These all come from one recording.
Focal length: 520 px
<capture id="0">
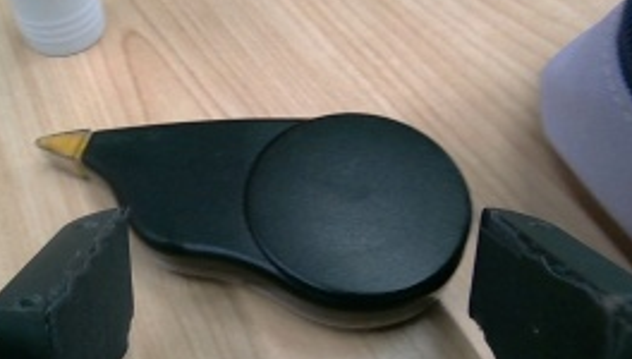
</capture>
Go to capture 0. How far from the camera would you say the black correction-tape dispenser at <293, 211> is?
4.2 inches
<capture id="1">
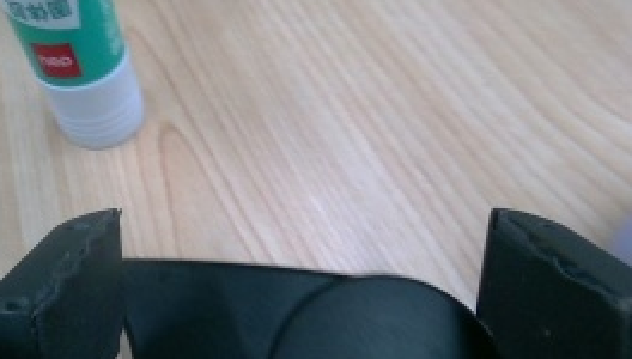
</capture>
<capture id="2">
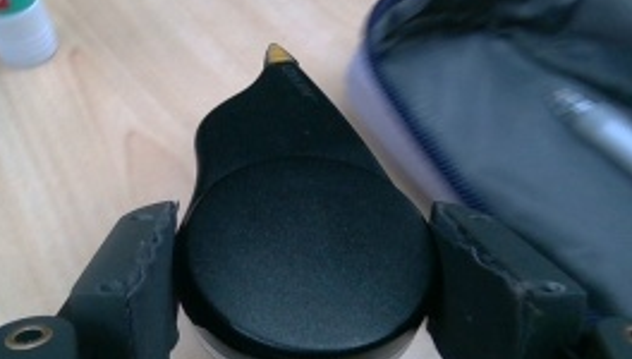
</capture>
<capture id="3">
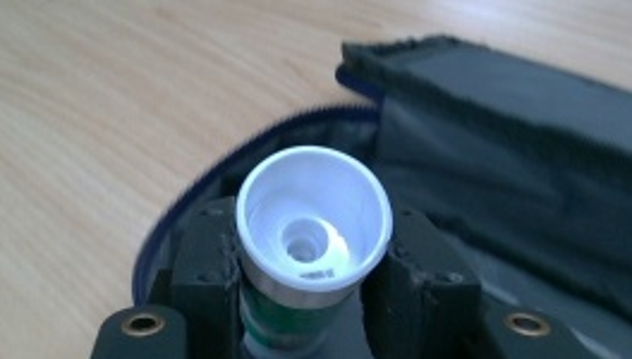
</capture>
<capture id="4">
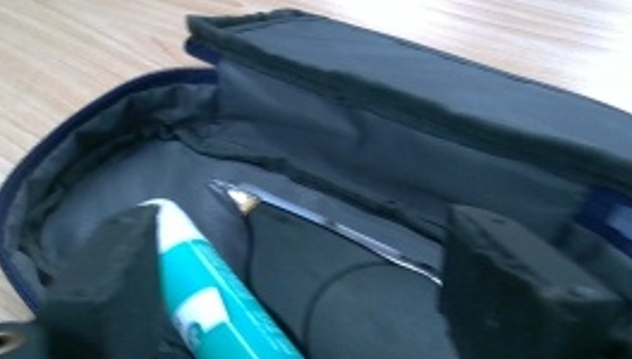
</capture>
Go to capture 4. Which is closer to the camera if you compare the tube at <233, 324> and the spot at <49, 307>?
the spot at <49, 307>
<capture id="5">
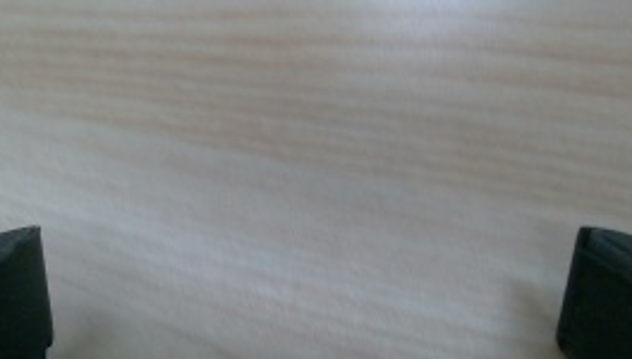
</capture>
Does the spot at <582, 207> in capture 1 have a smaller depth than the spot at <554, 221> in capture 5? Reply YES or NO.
NO
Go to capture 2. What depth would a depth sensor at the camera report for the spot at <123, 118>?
7.9 inches
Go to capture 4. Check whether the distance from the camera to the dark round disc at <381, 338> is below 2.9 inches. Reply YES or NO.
NO
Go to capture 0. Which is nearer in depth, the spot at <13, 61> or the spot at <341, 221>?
the spot at <341, 221>
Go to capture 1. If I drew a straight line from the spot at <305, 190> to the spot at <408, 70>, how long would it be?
2.3 inches
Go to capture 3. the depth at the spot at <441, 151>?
7.6 inches
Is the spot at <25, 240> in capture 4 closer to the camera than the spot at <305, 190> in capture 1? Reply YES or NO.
NO
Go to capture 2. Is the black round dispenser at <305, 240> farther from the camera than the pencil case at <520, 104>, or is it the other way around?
the pencil case
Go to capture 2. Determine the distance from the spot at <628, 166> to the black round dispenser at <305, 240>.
5.9 inches
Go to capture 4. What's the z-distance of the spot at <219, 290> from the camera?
6.2 inches
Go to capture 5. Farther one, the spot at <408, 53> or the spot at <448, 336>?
the spot at <408, 53>
